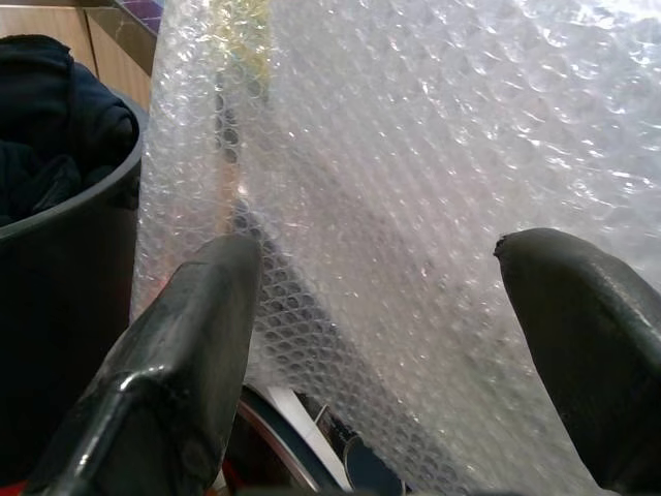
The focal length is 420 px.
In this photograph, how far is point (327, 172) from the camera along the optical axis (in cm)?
16.7

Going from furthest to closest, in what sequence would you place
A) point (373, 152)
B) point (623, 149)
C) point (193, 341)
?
1. point (373, 152)
2. point (623, 149)
3. point (193, 341)

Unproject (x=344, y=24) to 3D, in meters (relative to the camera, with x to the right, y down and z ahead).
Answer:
(0.005, -0.078, 0.148)

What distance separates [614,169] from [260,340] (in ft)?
0.654

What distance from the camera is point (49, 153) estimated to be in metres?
0.295

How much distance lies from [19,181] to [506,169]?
0.291 metres

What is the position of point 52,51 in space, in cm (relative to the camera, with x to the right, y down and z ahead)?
(-19.5, -13.4, 29.1)

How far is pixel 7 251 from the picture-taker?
236 millimetres

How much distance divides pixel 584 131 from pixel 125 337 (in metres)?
0.107

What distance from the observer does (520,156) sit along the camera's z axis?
11.1 cm

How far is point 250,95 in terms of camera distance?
0.184m

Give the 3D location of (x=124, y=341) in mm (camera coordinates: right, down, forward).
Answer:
(-30, 14, 61)

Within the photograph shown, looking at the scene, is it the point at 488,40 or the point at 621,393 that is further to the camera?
the point at 488,40

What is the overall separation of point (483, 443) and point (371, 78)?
0.149 m

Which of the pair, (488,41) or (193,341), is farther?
(488,41)

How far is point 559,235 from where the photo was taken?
0.281 ft

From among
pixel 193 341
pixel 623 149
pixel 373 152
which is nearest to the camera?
pixel 193 341

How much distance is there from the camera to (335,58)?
5.96 inches

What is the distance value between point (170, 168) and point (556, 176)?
16.8cm

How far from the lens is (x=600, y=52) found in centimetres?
9.3

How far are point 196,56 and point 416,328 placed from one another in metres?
0.150

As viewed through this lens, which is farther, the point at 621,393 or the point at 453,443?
the point at 453,443

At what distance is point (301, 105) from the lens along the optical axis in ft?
0.557
